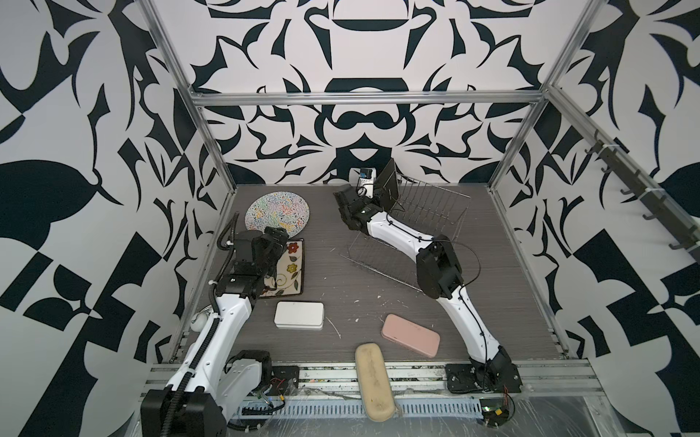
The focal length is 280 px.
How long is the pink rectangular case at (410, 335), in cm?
17.1
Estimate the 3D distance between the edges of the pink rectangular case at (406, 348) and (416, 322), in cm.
7.9
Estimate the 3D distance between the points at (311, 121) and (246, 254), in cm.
62.7
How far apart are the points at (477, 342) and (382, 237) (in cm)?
33.1
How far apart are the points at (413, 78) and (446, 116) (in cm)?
20.7
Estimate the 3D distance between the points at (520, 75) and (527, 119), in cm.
17.3
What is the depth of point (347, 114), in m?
1.028
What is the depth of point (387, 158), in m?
1.165
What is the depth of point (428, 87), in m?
0.960
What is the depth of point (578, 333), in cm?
82.0
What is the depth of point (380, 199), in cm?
87.7
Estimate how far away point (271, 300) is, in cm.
88.2
